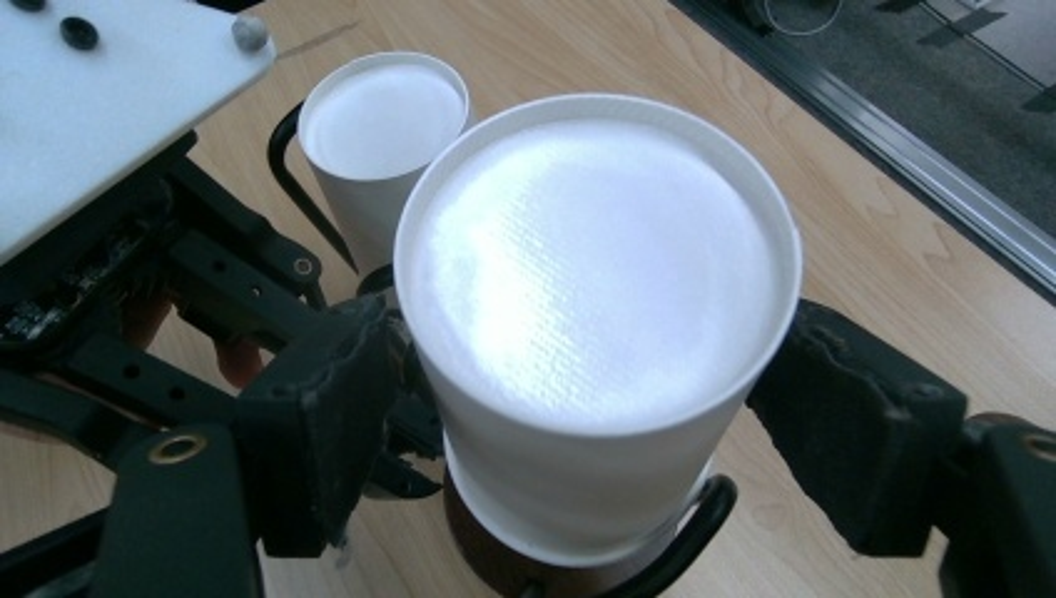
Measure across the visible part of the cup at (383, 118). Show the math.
True size ≈ 6.0 cm
Edges: (332, 209), (419, 56)
Apparent size = sqrt((419 - 332)^2 + (209 - 56)^2) = 176 px
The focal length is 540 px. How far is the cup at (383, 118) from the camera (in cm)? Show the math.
Depth = focal length * true size / apparent size = 540 * 6.0 / 176 = 18.4 cm
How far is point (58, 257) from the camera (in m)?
0.107
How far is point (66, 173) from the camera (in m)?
0.075
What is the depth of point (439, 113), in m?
0.174
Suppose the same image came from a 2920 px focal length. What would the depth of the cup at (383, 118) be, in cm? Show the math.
Depth = focal length * true size / apparent size = 2920 * 6.0 / 176 = 99.5 cm
